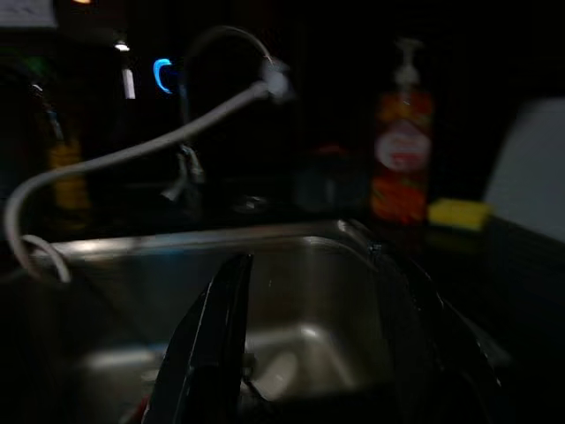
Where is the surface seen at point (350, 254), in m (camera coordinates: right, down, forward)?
(0.113, 0.083, 0.595)

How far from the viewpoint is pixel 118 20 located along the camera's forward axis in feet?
1.981

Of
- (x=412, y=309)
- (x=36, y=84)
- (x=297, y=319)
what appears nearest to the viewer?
(x=412, y=309)

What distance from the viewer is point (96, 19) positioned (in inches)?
23.57

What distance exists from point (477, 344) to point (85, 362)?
67.5 cm

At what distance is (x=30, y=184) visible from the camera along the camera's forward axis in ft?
1.427

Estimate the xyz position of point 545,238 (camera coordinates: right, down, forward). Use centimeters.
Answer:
(38.7, 5.1, 52.6)

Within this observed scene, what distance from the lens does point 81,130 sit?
60.3 cm

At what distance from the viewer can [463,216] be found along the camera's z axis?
55.9 centimetres

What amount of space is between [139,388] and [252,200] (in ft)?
1.205

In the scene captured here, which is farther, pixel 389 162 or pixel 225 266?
pixel 389 162

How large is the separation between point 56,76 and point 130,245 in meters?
0.294

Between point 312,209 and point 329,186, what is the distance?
53 millimetres

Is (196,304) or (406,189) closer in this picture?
(196,304)

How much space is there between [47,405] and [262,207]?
1.464ft

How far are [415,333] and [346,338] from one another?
1.923ft

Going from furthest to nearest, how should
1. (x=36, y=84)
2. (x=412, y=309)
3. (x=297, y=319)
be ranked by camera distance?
(x=297, y=319), (x=36, y=84), (x=412, y=309)

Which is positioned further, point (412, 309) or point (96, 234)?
point (96, 234)

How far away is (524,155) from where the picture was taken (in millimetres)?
584

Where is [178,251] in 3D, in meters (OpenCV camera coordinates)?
(-0.174, 0.078, 0.602)

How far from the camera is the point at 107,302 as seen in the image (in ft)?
1.948

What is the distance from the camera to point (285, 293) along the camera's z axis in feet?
2.153

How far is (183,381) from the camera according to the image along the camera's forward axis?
0.065 meters
